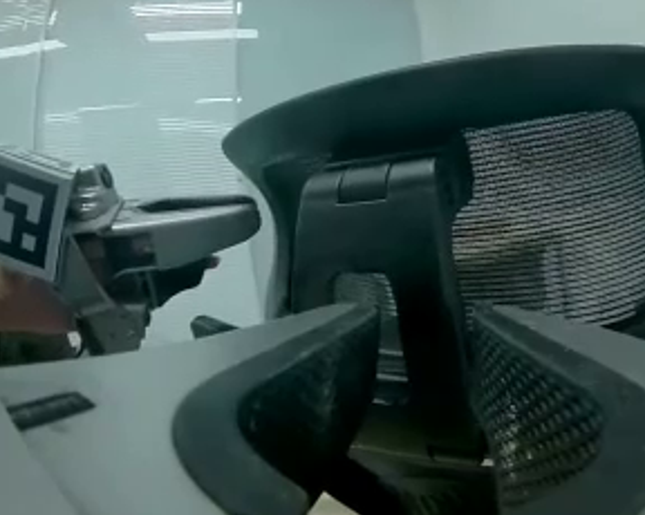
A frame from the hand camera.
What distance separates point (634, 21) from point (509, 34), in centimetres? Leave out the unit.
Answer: 71.9
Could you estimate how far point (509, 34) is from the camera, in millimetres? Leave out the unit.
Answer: 1224
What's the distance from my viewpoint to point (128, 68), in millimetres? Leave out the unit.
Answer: 1555
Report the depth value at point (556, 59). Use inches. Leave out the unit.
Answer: 3.1
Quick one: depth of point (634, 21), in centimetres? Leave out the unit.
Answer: 60.6
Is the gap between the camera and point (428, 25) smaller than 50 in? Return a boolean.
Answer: False
